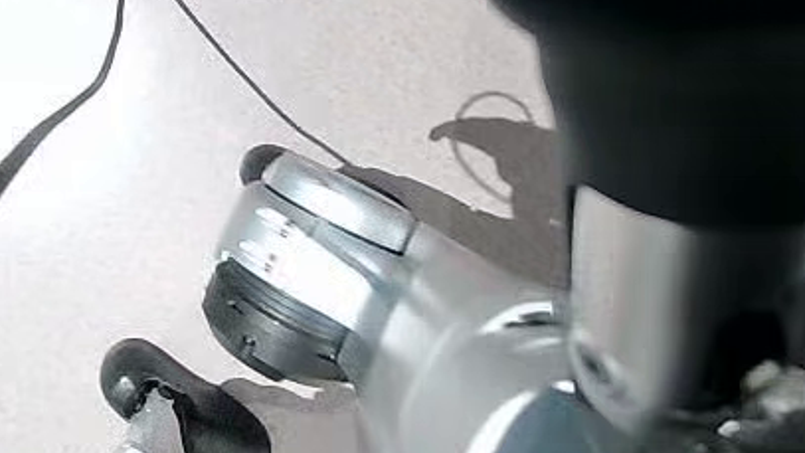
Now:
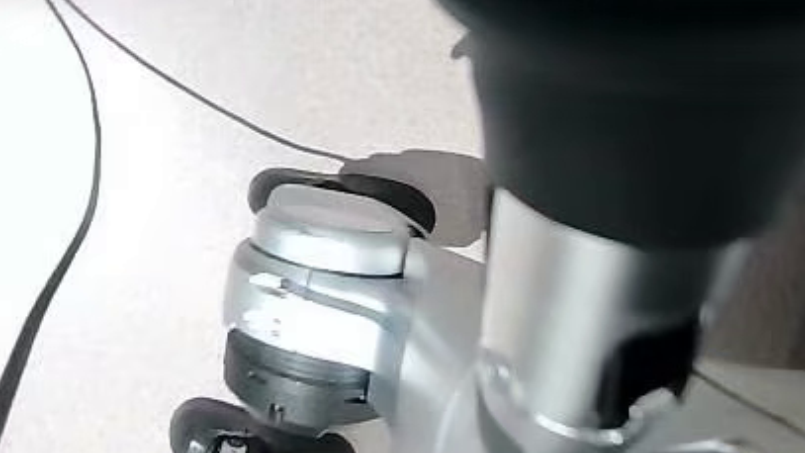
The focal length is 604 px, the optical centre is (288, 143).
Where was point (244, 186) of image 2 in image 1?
[241, 153]
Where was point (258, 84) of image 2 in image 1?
[283, 59]
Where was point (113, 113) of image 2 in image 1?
[137, 44]
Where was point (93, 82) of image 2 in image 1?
[127, 8]
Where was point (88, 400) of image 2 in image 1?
[26, 315]
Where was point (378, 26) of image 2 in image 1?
[414, 40]
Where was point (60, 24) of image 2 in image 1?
out of view
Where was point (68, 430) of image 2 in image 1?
out of view
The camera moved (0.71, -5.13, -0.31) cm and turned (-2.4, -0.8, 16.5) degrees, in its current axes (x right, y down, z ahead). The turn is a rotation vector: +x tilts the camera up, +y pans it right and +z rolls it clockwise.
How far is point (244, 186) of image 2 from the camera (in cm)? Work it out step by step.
In image 1: (241, 153)
Lens distortion: small
Without the rotation = (241, 153) rotated by (2.4, 0.8, -16.5) degrees = (251, 140)
Shift in y = 140 - 186 = -46 px
Pixels from centre = 140 - 143 = -3 px
Depth = (focal length * move down - pixels from centre * move ahead) / shift = (604 * (-5.13) - (-3) * (-0.31)) / (-46) = (-3098.52 - 0.93) / (-46) = -3099.45 / (-46) = 67.4 cm
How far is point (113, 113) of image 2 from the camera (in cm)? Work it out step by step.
In image 1: (137, 44)
Lens distortion: small
Without the rotation = (137, 44) rotated by (2.4, 0.8, -16.5) degrees = (119, 65)
Shift in y = 65 - 113 = -48 px
Pixels from centre = 65 - 143 = -78 px
Depth = (focal length * move down - pixels from centre * move ahead) / shift = (604 * (-5.13) - (-78) * (-0.31)) / (-48) = (-3098.52 - 24.18) / (-48) = -3122.7 / (-48) = 65.1 cm
